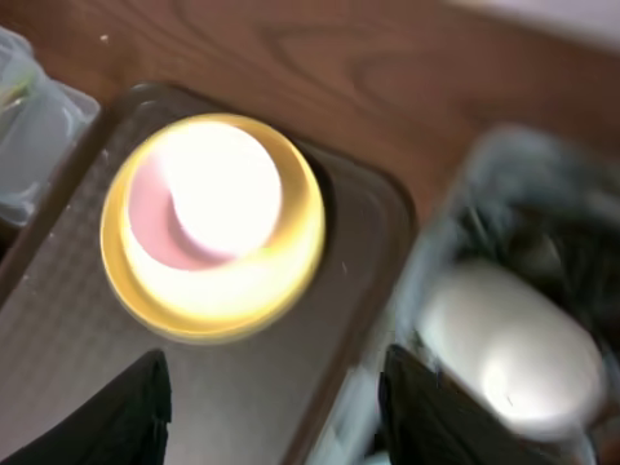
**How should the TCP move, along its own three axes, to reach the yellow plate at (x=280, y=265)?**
The gripper should go 0.4 inches to the right, 3.7 inches down and 8.8 inches forward.

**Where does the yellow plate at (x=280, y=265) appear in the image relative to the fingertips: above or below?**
The yellow plate at (x=280, y=265) appears above the fingertips in the image.

